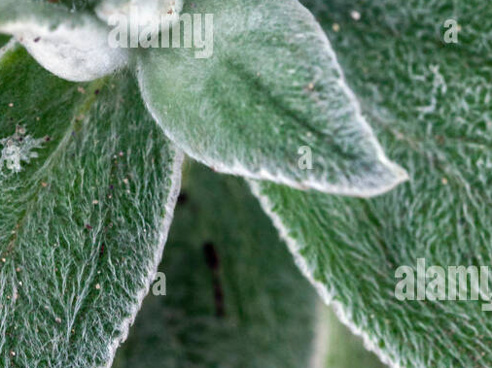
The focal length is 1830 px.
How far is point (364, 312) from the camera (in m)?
0.192
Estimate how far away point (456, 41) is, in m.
0.200
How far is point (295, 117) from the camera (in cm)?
16.0
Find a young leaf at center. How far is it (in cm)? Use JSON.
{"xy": [260, 90], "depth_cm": 16.4}
